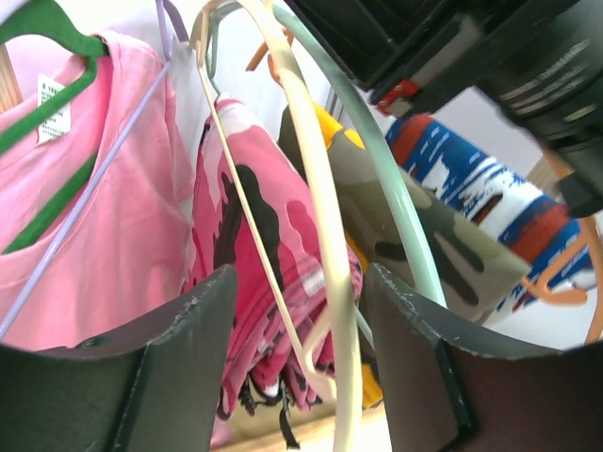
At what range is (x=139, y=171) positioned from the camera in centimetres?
34.9

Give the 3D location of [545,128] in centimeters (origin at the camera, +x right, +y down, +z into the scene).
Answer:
(10.4, -4.0, 15.5)

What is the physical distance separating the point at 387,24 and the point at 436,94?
3.3 cm

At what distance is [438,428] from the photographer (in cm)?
7.1

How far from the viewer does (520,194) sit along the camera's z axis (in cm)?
33.6

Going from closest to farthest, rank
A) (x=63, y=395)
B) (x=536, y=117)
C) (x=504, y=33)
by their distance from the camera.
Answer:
(x=63, y=395), (x=504, y=33), (x=536, y=117)

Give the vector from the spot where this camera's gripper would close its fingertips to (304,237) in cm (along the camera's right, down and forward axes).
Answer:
(0.2, -0.8, 8.3)

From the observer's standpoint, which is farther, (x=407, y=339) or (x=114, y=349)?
(x=407, y=339)

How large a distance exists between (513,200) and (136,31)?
15.21 inches

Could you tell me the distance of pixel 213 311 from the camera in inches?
4.50

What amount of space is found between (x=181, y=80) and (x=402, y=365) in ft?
1.33

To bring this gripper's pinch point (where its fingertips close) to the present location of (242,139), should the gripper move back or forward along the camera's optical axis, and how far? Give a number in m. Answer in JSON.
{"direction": "forward", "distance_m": 0.136}

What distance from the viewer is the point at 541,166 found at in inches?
17.11

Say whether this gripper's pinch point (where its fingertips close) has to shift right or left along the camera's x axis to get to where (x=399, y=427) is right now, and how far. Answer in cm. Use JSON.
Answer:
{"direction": "right", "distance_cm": 2.8}

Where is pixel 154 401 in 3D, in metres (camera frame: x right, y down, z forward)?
(-0.030, 0.035, 0.071)

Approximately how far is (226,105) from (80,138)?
4.54 inches

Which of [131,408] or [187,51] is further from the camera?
[187,51]

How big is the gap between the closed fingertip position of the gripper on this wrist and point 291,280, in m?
0.08

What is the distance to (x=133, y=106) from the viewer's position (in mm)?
313

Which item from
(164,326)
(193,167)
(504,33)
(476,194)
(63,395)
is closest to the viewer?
(63,395)

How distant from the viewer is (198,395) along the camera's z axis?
9.8 cm

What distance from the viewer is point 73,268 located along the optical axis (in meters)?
0.27

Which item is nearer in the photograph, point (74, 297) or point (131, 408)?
point (131, 408)

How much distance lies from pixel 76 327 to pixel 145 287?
14.9 cm

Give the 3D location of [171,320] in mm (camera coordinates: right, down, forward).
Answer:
(-33, 24, 89)

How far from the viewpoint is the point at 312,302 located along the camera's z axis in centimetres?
22.7

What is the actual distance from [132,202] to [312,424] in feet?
1.18
